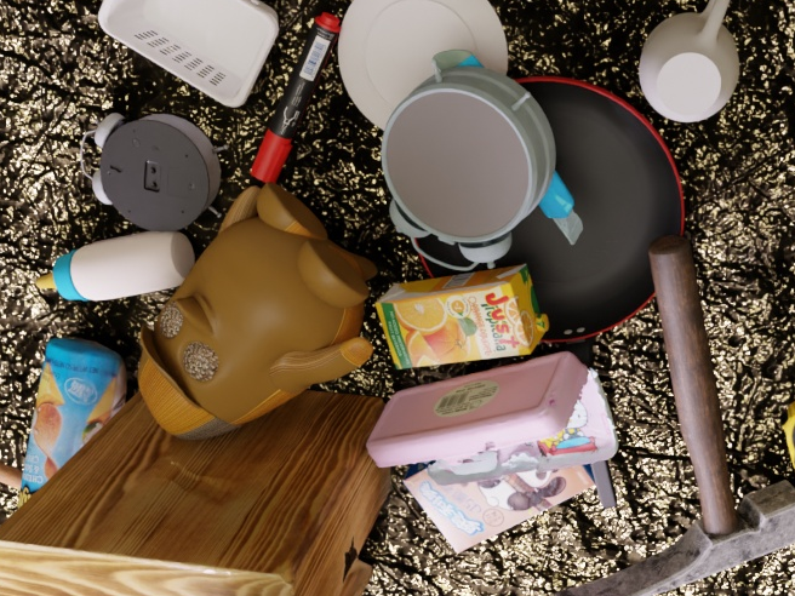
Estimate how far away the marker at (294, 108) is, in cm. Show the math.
Edges: (330, 12), (261, 182)
Actual span across the view: about 14.6 cm
Span in the image = sqrt((330 - 261)^2 + (182 - 12)^2) = 183 px
Focal length: about 1110 px
Distance = focal length * actual span / span in the image = 1110 * 14.6 / 183 = 88.6 cm
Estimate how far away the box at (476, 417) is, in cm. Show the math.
Edges: (367, 446), (608, 405)
Actual span across the view: about 19.5 cm
Span in the image = sqrt((608 - 367)^2 + (446 - 405)^2) = 244 px
Distance = focal length * actual span / span in the image = 1110 * 19.5 / 244 = 88.7 cm
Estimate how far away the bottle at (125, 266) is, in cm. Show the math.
Edges: (35, 283), (193, 253)
Actual span across the view: about 13.9 cm
Span in the image = sqrt((193 - 35)^2 + (283 - 253)^2) = 161 px
Distance = focal length * actual span / span in the image = 1110 * 13.9 / 161 = 95.8 cm
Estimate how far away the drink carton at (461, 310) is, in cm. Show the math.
Edges: (386, 340), (546, 315)
Actual span across the view: about 12.5 cm
Span in the image = sqrt((546 - 386)^2 + (340 - 315)^2) = 162 px
Distance = focal length * actual span / span in the image = 1110 * 12.5 / 162 = 85.6 cm
